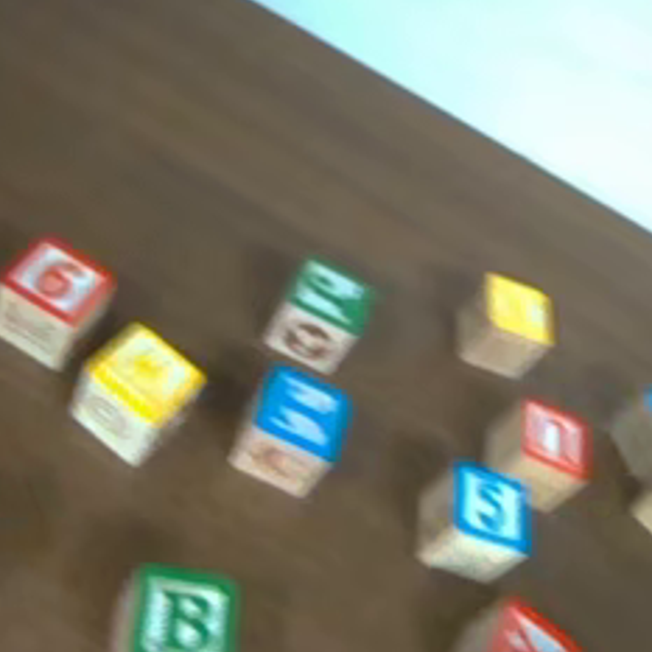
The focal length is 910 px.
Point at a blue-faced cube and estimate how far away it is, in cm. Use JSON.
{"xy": [474, 502], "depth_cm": 33.9}
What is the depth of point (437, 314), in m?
0.437
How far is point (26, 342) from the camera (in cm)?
33.1
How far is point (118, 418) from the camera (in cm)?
31.2
